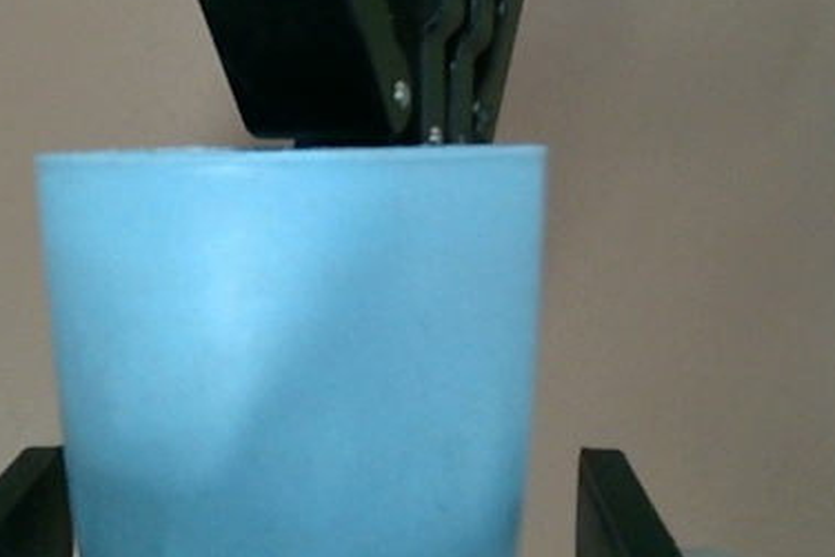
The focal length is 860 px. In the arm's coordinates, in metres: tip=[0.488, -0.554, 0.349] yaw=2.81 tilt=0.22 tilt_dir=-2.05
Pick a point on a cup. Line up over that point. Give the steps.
Cup: pixel (294, 413)
Where the gripper would land: (323, 501)
Offset right in the image ≈ -0.002 m
Offset up in the image ≈ 0.024 m
Image right, in the arm's axes = (cos(yaw), sin(yaw)) = (cos(2.81), sin(2.81)) = (-0.946, 0.326)
Image up, in the arm's axes = (-sin(yaw), cos(yaw)) = (-0.326, -0.946)
Move = offset right × image right + offset up × image up = -0.002 × (-0.946, 0.326) + 0.024 × (-0.326, -0.946) = (-0.006, -0.023) m
Target = tip + move = (0.488, -0.554) + (-0.006, -0.023) = (0.482, -0.577) m
Length of the move = √((-0.006)² + (-0.023)²) = 0.024 m
Lined up before the move (within 0.02 m)? 0.024 ≥ 0.02, so no
